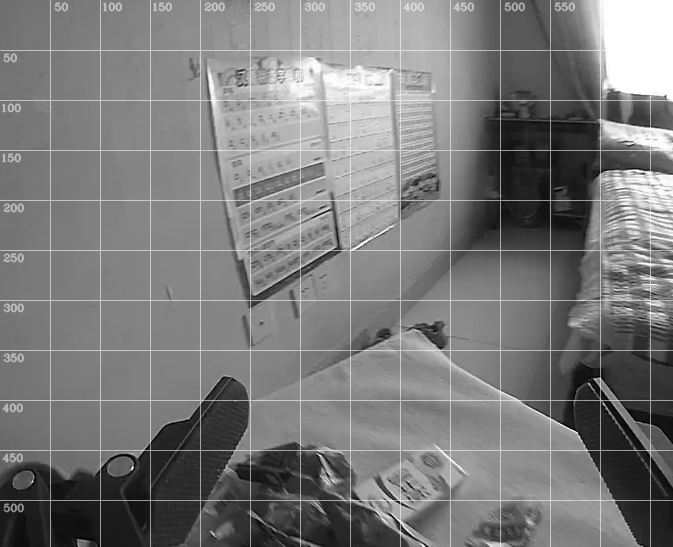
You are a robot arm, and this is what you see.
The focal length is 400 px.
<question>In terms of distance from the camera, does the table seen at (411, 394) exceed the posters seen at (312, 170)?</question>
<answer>nope</answer>
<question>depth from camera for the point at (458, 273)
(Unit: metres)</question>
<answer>1.910 m</answer>
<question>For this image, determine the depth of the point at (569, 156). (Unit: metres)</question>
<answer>2.263 m</answer>
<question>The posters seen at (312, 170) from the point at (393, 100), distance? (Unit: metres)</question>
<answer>0.513 m</answer>
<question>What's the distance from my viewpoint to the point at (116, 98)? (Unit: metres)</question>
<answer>0.614 m</answer>
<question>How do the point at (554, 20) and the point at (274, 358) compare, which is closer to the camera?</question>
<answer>the point at (274, 358)</answer>
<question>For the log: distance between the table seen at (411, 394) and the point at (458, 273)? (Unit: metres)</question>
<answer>1.482 m</answer>
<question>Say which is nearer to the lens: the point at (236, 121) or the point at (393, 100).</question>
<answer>the point at (236, 121)</answer>
